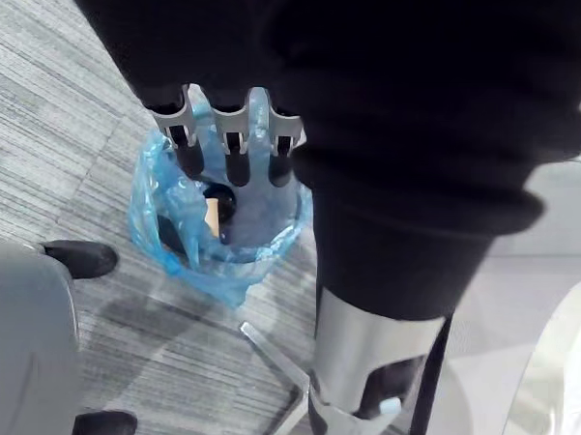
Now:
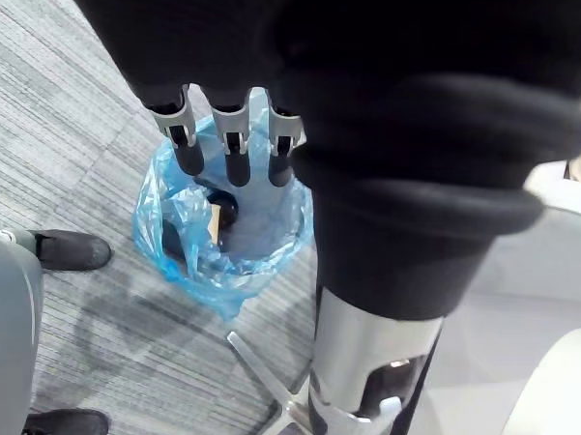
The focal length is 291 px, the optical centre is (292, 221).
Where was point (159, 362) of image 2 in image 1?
[177, 358]
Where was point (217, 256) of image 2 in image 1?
[219, 247]
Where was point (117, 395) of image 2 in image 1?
[140, 395]
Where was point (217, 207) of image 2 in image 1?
[215, 200]
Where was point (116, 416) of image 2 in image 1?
[141, 415]
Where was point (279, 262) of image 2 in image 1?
[281, 247]
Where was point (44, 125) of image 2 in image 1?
[35, 138]
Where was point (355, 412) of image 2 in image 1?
on the gripper
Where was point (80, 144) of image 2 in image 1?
[73, 153]
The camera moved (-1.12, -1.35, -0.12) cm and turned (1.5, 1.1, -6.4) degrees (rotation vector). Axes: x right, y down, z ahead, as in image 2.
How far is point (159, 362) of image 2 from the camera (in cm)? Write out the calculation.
In image 1: (177, 358)
Lens distortion: small
Without the rotation = (177, 358) rotated by (-1.5, -1.1, 6.4) degrees = (154, 354)
Parallax in y = 354 - 362 = -8 px, too small to triangulate
Depth by eye ~ 58.0 cm
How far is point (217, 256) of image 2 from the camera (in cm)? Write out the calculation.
In image 1: (219, 247)
Lens distortion: small
Without the rotation = (219, 247) rotated by (-1.5, -1.1, 6.4) degrees = (210, 246)
Parallax in y = 246 - 256 = -10 px
Pixels from centre = 246 - 221 = 25 px
Depth = (focal length * move down - pixels from centre * move ahead) / parallax = (291 * (-1.35) - 25 * (-0.12)) / (-10) = (-392.85 - (-3)) / (-10) = -389.85 / (-10) = 39.0 cm
